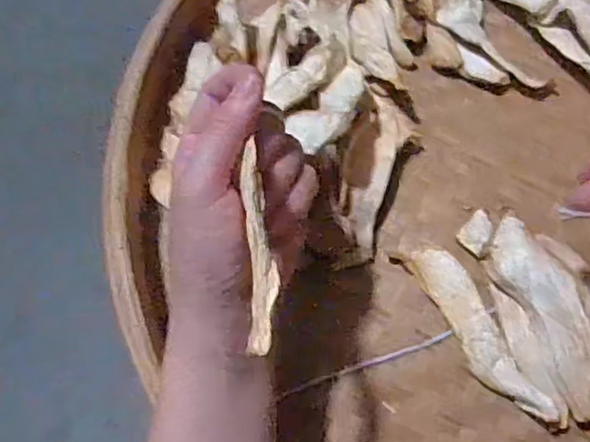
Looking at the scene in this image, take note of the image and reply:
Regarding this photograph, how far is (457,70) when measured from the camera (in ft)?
1.419

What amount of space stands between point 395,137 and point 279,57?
0.098m

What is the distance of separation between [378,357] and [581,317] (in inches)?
4.85

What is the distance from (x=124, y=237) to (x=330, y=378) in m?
0.156

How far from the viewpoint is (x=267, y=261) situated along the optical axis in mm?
255

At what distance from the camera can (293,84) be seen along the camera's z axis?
38.3 cm

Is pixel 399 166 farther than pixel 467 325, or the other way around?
pixel 399 166

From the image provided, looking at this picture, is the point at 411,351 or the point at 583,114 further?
the point at 583,114

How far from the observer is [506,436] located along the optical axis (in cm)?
35.2

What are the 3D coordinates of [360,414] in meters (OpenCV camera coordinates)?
(0.040, 0.117, 0.362)

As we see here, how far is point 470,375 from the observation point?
0.360 meters

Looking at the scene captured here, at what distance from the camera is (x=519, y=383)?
1.125 feet

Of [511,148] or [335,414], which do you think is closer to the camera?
[335,414]

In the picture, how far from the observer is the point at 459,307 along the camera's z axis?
0.359 m

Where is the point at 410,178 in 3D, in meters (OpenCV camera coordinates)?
(0.081, -0.030, 0.406)

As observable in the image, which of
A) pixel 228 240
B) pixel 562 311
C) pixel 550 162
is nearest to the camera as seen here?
pixel 228 240

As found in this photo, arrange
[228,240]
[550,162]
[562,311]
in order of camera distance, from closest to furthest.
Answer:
[228,240]
[562,311]
[550,162]

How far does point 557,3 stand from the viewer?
16.51 inches

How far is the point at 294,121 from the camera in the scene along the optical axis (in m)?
0.354

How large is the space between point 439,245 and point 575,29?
7.67 inches

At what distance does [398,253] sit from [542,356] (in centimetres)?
10.6

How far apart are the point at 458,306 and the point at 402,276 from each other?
0.041 m

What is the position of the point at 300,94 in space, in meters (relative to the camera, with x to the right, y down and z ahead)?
(0.004, -0.080, 0.378)
